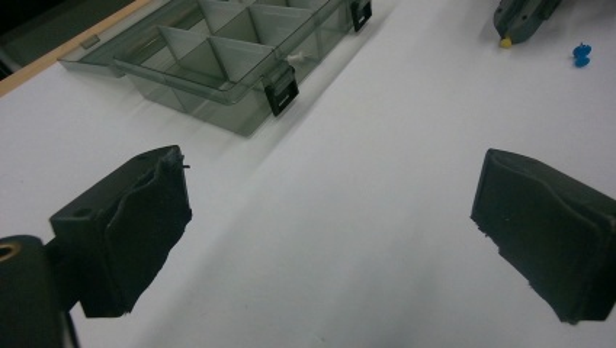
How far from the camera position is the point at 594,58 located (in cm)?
21.2

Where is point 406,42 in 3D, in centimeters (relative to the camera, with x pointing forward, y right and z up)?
(26.1, 8.1, 10.9)

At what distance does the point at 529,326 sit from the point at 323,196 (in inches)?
4.28

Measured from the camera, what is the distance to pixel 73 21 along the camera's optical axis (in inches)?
55.45

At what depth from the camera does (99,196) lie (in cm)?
6.9

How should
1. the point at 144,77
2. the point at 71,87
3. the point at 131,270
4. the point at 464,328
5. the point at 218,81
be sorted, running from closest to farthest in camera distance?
the point at 131,270 < the point at 464,328 < the point at 144,77 < the point at 218,81 < the point at 71,87

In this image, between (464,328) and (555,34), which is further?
(555,34)

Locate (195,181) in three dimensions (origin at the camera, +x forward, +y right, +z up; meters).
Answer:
(0.204, -0.073, -0.005)

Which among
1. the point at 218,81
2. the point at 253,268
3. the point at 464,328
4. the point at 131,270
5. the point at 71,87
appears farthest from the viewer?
the point at 71,87

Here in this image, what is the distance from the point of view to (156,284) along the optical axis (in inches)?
6.44

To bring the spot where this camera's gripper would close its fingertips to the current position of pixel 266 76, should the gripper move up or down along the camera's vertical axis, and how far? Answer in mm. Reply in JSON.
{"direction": "up", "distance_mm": 58}

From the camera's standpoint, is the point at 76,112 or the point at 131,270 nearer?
the point at 131,270

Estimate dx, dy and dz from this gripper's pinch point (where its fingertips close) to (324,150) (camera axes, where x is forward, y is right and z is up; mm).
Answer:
(94, 6, 11)

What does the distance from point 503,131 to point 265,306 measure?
168 mm

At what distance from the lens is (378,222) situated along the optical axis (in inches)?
6.48

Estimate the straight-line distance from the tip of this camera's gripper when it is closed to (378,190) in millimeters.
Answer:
78

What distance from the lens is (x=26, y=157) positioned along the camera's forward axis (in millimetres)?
253

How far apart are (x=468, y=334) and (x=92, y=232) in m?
0.14

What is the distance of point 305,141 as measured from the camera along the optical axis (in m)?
0.21

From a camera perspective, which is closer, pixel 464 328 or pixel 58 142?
pixel 464 328

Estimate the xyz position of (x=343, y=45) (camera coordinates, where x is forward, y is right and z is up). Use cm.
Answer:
(27.3, 3.1, 11.2)

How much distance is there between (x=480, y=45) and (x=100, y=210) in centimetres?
27.2

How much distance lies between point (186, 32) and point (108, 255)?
0.23 meters

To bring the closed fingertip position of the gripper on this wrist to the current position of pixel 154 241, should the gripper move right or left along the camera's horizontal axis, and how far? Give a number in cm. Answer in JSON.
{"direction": "left", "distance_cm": 4.3}

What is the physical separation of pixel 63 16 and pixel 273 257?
5.799 ft

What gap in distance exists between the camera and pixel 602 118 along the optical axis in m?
0.18

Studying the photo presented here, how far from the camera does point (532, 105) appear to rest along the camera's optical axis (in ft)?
0.64
